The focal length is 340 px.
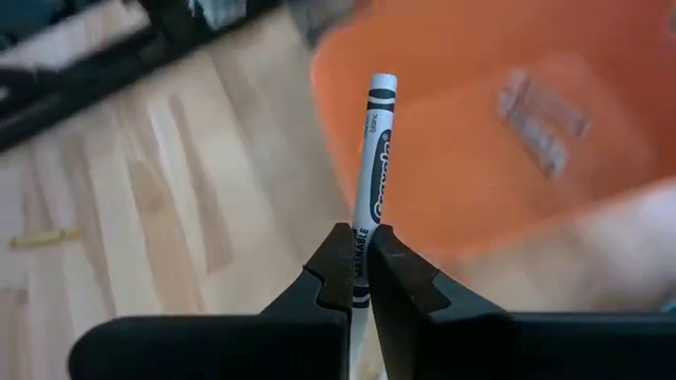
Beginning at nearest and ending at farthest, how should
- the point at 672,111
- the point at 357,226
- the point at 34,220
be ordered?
the point at 357,226
the point at 672,111
the point at 34,220

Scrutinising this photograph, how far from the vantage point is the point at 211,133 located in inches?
15.31

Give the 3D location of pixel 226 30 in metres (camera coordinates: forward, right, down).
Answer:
(0.442, -0.142, -0.205)

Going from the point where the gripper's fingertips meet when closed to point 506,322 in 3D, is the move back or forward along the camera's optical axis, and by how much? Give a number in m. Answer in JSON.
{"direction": "back", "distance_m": 0.071}

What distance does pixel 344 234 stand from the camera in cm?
9.8

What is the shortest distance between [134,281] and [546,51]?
1.523 feet

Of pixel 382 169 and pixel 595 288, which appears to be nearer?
pixel 382 169

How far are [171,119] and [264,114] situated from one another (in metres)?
0.118

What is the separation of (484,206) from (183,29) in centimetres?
40.1

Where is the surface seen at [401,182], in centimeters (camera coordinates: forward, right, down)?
(32.2, 6.1, -0.6)

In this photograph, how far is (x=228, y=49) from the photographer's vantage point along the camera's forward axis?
0.433 m

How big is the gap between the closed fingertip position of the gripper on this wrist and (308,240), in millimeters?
217

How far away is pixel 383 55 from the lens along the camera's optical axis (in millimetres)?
294

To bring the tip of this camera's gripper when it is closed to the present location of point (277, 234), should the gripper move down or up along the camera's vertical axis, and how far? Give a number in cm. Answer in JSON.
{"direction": "down", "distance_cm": 2.6}

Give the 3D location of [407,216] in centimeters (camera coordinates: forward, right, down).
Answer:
(30.9, 6.3, 2.5)

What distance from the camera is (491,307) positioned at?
62 millimetres

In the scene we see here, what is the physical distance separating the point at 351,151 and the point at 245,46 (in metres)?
0.222

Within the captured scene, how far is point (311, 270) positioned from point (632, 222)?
1.050ft

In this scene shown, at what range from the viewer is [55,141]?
42.9 centimetres

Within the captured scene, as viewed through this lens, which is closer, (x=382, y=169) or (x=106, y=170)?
(x=382, y=169)

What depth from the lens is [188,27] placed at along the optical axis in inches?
16.59

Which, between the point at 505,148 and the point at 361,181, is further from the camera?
the point at 505,148

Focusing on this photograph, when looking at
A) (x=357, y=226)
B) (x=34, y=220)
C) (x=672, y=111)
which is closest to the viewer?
(x=357, y=226)

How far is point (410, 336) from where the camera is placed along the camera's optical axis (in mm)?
67

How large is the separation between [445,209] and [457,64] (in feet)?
0.460

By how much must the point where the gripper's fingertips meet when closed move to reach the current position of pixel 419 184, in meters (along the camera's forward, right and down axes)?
(0.209, 0.067, -0.023)

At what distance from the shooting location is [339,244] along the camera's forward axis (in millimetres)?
90
